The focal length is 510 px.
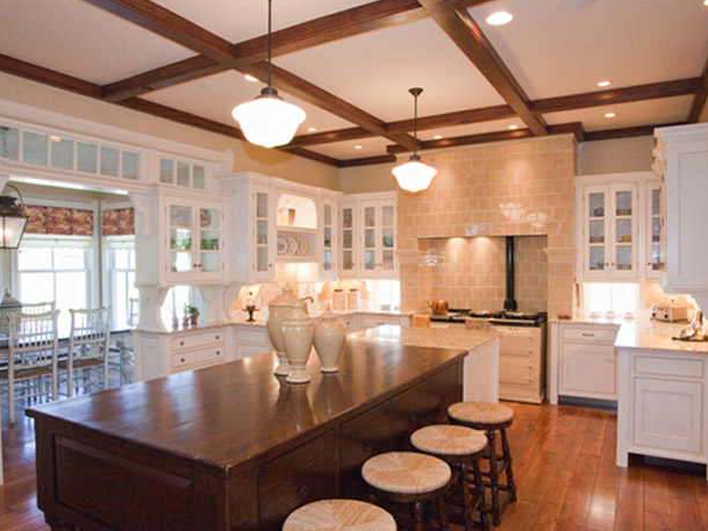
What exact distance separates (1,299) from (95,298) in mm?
1470

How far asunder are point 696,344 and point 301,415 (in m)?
3.15

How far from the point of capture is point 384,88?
421cm

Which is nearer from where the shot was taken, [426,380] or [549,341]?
[426,380]

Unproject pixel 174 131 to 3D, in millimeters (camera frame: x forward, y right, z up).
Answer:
(4905, -1710, 1276)

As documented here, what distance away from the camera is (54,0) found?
2.79 metres

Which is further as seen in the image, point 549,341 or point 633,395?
point 549,341

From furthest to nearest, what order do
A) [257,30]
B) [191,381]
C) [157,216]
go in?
1. [157,216]
2. [257,30]
3. [191,381]

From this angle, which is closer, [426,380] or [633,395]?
[426,380]

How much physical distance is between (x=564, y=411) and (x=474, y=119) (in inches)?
119

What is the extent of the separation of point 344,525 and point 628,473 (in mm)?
2763

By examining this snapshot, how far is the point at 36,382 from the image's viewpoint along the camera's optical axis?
563 centimetres

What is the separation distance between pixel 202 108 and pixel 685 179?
3.97 m

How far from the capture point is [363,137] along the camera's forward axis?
18.5 ft

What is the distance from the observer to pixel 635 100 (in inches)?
171

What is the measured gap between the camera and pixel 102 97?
13.7 feet

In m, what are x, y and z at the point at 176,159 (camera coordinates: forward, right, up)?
(4.90, -1.70, 1.01)

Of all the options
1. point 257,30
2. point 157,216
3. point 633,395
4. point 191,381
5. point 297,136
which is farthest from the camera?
point 297,136

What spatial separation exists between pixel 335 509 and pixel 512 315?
4.12 metres

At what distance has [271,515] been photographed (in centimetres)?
175

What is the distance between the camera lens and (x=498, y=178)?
5709mm

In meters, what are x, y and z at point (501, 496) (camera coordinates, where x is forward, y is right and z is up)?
(3.27, 0.94, -1.48)

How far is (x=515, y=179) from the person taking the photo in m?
5.61
